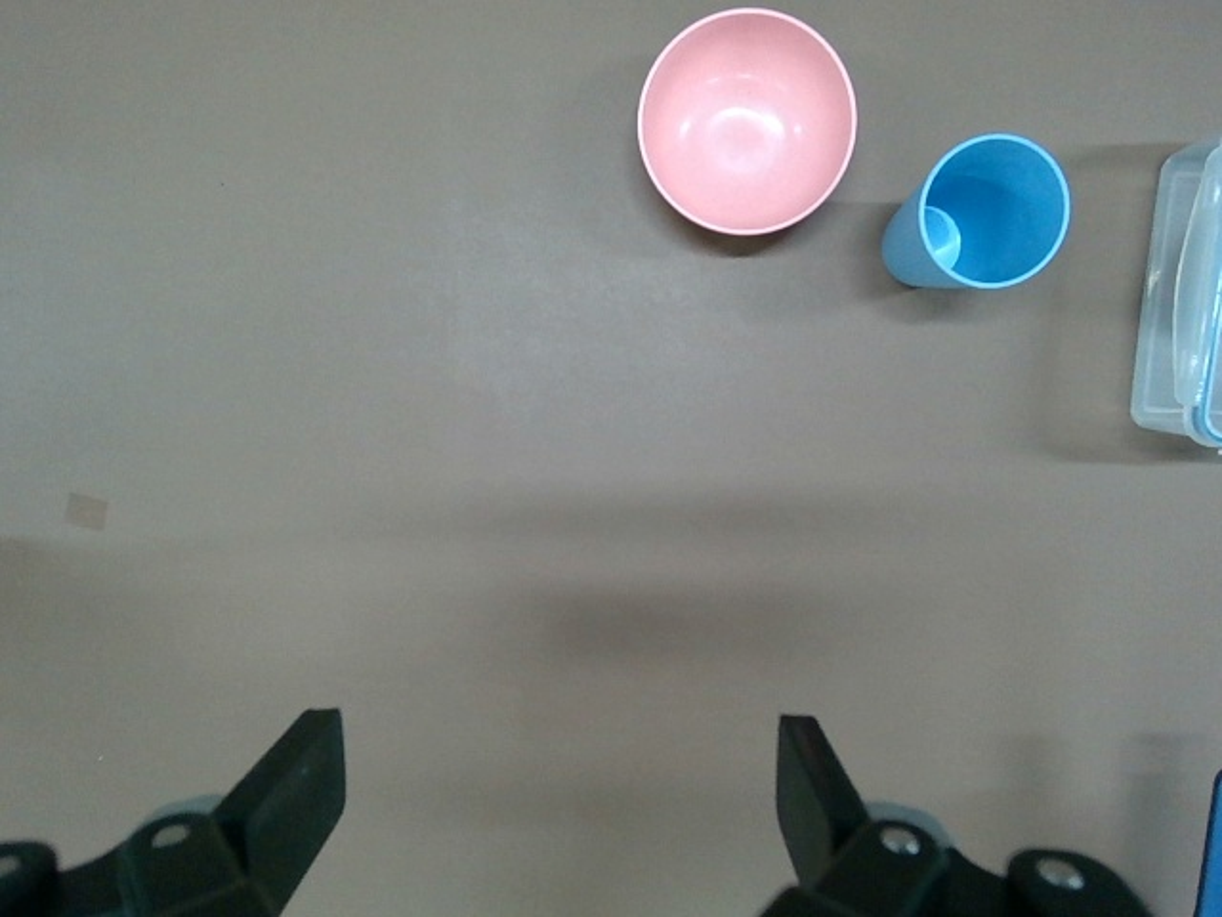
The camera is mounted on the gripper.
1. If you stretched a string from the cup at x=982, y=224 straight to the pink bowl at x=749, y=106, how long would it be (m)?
0.171 m
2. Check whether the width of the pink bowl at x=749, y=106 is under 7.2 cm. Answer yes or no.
no
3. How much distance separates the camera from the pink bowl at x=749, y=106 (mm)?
488 mm
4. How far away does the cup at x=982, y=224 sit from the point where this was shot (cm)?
47.7 cm
